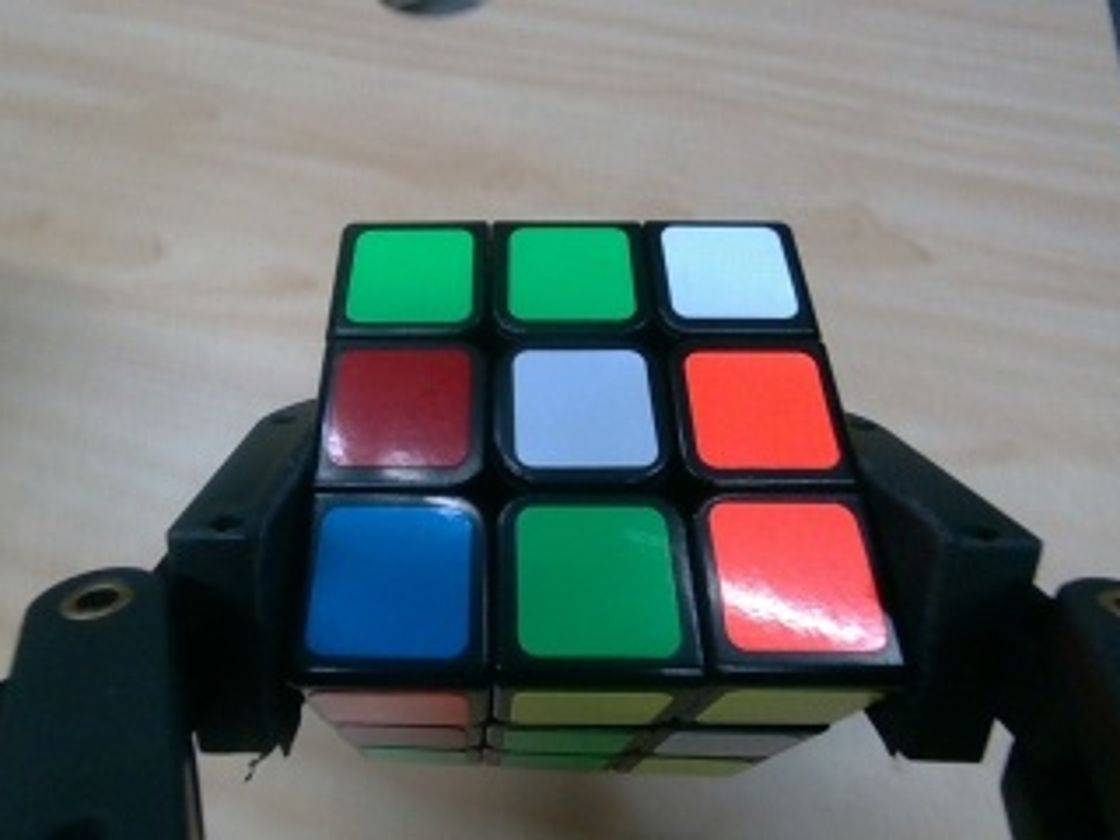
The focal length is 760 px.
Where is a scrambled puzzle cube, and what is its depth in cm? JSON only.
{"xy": [579, 467], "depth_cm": 6.9}
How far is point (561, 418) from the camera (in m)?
0.072
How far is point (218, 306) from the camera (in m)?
0.211
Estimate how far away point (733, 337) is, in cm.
7.6
